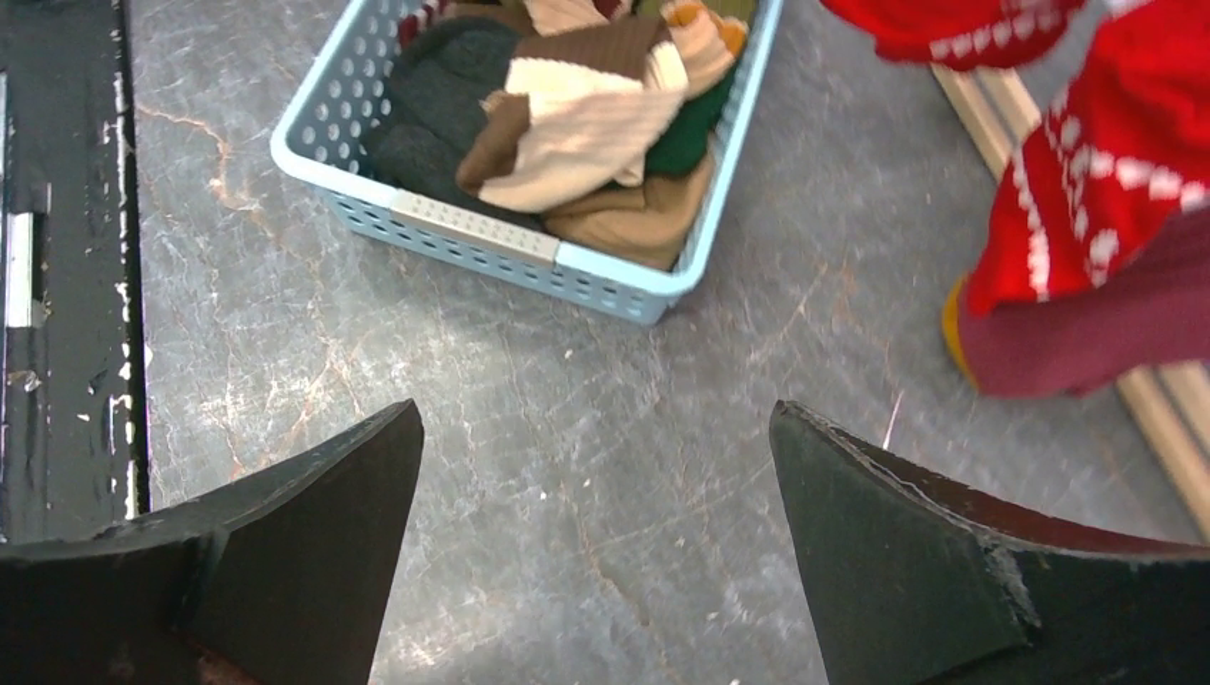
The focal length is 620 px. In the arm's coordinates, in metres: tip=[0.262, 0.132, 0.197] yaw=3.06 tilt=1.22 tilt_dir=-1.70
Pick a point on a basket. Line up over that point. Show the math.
Basket: pixel (338, 106)
Spot straight below the gripper: (558, 490)
Offset right in the image ≈ -0.121 m
Offset up in the image ≈ 0.187 m
Image right, in the arm's axes = (cos(yaw), sin(yaw)) = (cos(3.06), sin(3.06)) = (-0.997, 0.082)
Image up, in the arm's axes = (-sin(yaw), cos(yaw)) = (-0.082, -0.997)
Move = offset right × image right + offset up × image up = -0.121 × (-0.997, 0.082) + 0.187 × (-0.082, -0.997) = (0.105, -0.196) m
New position = tip + move = (0.262, 0.132) + (0.105, -0.196) = (0.367, -0.064) m
Distance to move = √(0.105² + (-0.196)²) = 0.222 m
Lined up before the move (within 0.02 m)? 0.222 ≥ 0.02, so no
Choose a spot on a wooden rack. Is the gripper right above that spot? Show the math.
Wooden rack: pixel (1166, 393)
Spot straight below the gripper: (558, 490)
Offset right in the image ≈ 0.347 m
Offset up in the image ≈ 0.054 m
Image right, in the arm's axes = (cos(yaw), sin(yaw)) = (cos(3.06), sin(3.06)) = (-0.997, 0.082)
Image up, in the arm's axes = (-sin(yaw), cos(yaw)) = (-0.082, -0.997)
Move = offset right × image right + offset up × image up = 0.347 × (-0.997, 0.082) + 0.054 × (-0.082, -0.997) = (-0.350, -0.025) m
New position = tip + move = (0.262, 0.132) + (-0.350, -0.025) = (-0.088, 0.107) m
Distance to move = √((-0.350)² + (-0.025)²) = 0.351 m
Lined up (within 0.02 m)? 0.351 ≥ 0.02, so no
